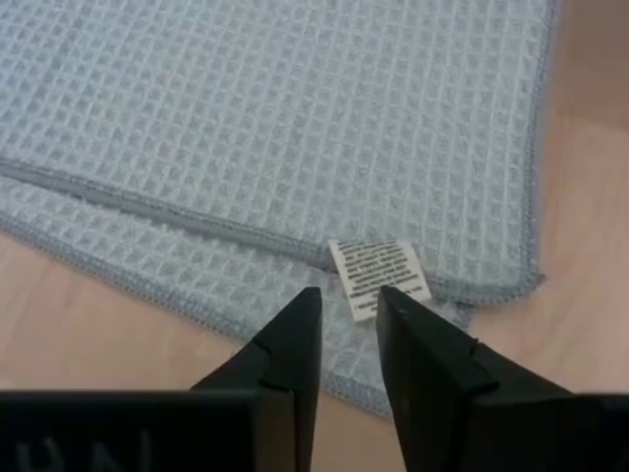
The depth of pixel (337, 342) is 0.144 meters.
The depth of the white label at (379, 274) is 0.149 meters.
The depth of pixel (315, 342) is 0.080 meters.
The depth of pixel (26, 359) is 0.141 meters.
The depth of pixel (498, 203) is 0.165 meters.
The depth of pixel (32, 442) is 0.035 meters.
